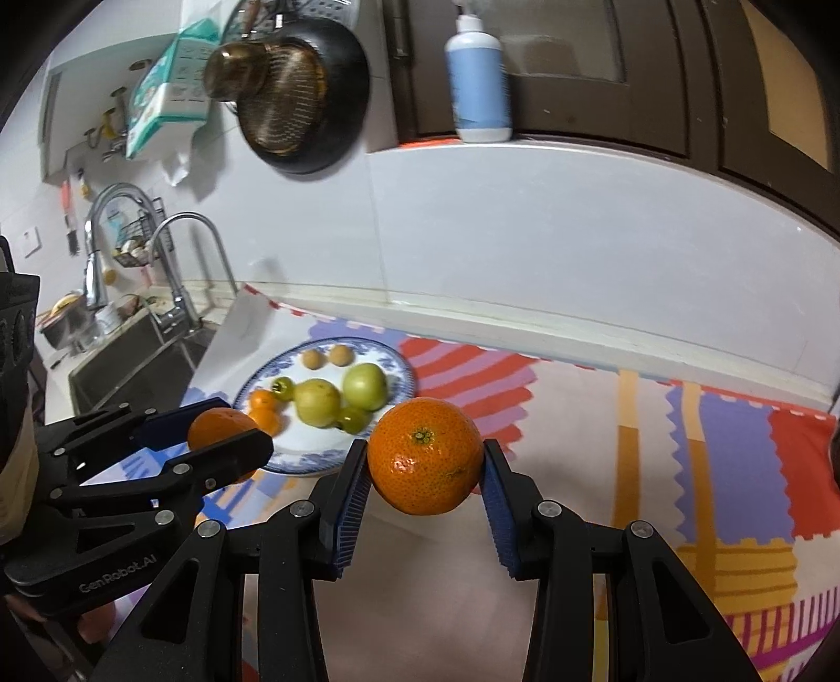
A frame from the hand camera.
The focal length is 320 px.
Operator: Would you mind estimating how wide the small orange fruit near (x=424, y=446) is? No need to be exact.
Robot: About 4 centimeters.
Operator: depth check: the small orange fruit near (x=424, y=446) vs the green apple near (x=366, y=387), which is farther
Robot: The green apple is the farther one.
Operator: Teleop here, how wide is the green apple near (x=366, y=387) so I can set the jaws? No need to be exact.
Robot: 4 centimeters or so.
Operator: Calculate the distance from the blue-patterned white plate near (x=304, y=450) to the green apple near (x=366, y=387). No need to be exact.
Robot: It's about 9 centimeters.
